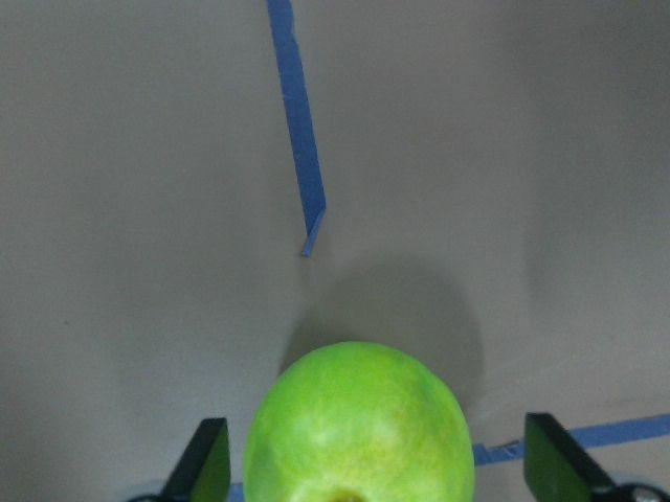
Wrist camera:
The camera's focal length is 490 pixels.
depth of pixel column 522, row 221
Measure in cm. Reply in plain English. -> 20 centimetres from the camera.
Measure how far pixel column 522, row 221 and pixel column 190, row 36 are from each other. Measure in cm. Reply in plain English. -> 16 centimetres or so.
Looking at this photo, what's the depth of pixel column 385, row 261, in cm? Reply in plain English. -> About 20 centimetres.
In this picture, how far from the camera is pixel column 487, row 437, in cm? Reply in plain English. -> It's about 21 centimetres away.
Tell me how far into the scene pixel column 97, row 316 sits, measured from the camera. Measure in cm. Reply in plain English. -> Close to 21 centimetres.
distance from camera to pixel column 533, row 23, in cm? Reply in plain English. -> Its depth is about 19 centimetres.
